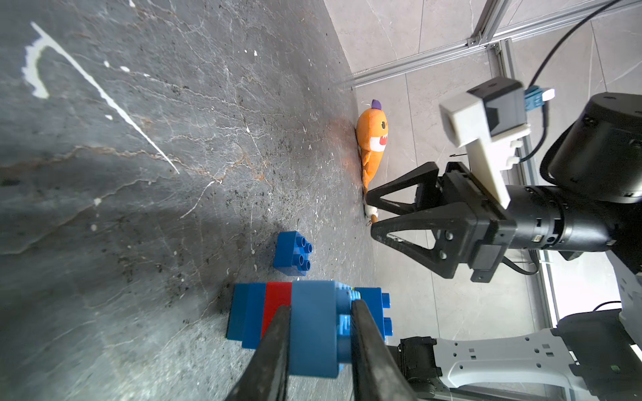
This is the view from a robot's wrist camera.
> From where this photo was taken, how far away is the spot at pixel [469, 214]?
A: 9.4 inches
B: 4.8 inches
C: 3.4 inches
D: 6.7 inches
D
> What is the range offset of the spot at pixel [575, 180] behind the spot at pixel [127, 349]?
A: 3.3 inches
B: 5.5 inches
A
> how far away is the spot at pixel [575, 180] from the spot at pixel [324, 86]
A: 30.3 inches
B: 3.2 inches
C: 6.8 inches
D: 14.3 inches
D
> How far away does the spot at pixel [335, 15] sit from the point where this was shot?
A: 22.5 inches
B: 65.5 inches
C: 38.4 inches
A
